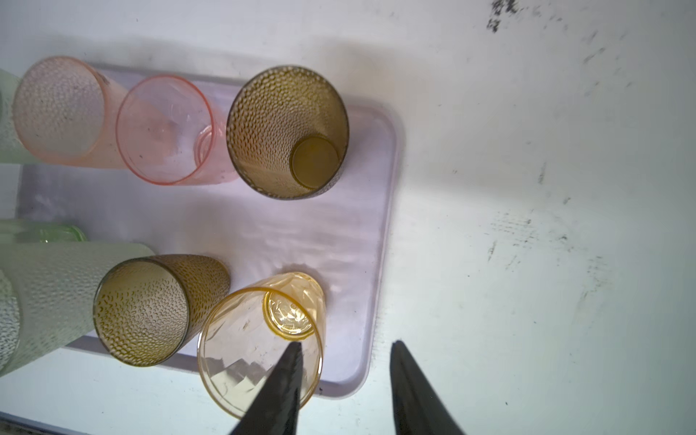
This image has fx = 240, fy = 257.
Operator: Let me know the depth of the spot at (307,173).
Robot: 0.238 meters
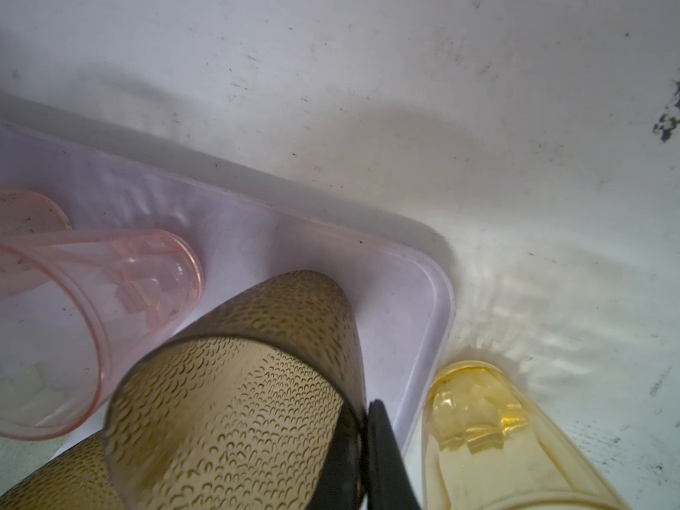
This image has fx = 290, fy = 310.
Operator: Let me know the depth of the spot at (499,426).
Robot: 0.123 meters
